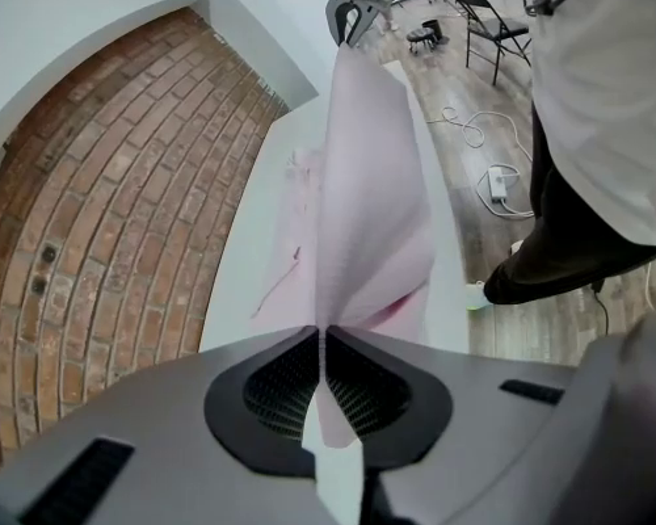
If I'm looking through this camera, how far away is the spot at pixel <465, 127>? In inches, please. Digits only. 40.7
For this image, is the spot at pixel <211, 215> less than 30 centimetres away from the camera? no
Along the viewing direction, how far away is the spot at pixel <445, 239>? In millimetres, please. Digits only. 249
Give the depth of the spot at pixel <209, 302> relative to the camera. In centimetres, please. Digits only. 55.0
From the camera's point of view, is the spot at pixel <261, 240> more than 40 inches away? no
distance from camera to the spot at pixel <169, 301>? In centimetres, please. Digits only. 45.2
